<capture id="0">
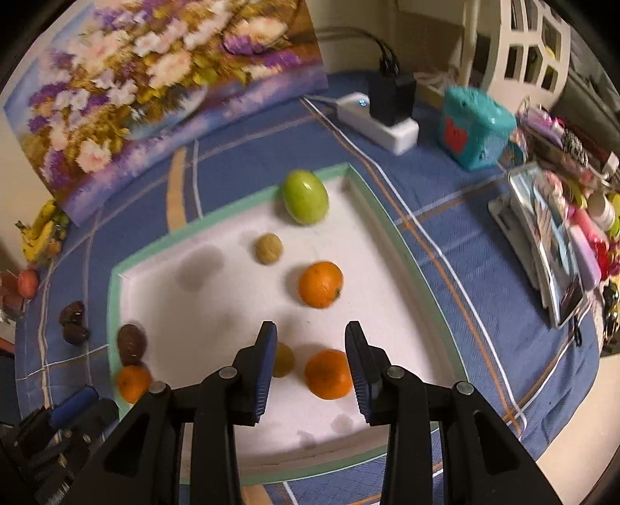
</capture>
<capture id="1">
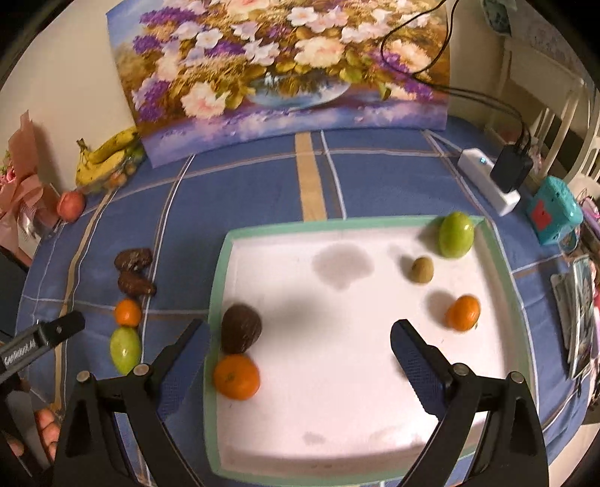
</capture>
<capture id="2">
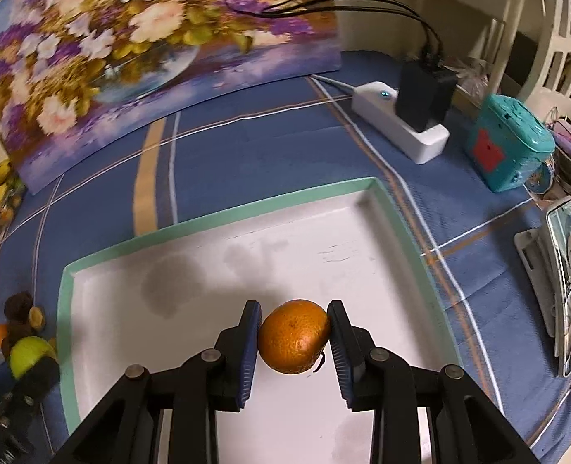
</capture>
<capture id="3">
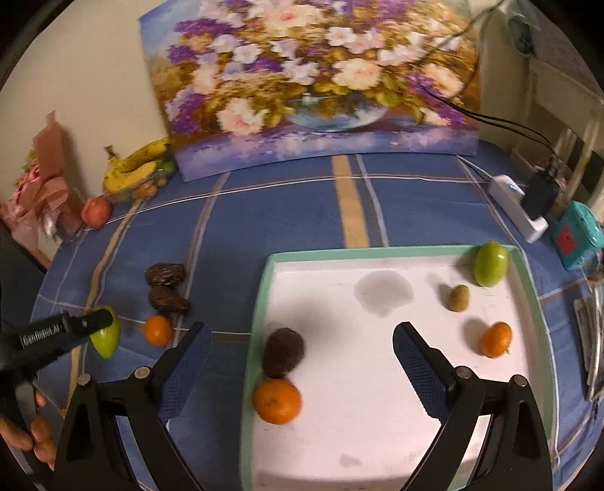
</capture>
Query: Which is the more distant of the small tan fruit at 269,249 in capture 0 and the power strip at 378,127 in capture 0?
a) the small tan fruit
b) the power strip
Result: b) the power strip
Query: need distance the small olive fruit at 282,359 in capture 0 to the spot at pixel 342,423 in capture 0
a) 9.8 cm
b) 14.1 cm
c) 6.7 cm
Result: c) 6.7 cm
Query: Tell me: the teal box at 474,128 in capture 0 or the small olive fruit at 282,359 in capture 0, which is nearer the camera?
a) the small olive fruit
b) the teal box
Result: a) the small olive fruit
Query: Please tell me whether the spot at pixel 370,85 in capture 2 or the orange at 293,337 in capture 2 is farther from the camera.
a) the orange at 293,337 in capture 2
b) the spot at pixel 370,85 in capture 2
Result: b) the spot at pixel 370,85 in capture 2
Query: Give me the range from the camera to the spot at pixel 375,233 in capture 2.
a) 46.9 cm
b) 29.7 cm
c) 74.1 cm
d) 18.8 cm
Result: d) 18.8 cm
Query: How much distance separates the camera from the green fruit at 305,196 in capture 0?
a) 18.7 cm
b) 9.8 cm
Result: a) 18.7 cm
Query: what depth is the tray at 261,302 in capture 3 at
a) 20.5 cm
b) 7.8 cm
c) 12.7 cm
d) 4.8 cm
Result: a) 20.5 cm
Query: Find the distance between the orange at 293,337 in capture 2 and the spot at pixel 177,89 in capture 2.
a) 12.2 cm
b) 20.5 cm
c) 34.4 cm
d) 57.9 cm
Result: c) 34.4 cm
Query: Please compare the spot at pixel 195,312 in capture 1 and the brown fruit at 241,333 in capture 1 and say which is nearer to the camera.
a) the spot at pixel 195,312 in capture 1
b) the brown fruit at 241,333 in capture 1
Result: b) the brown fruit at 241,333 in capture 1
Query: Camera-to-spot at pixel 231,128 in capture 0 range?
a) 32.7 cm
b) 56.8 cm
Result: a) 32.7 cm
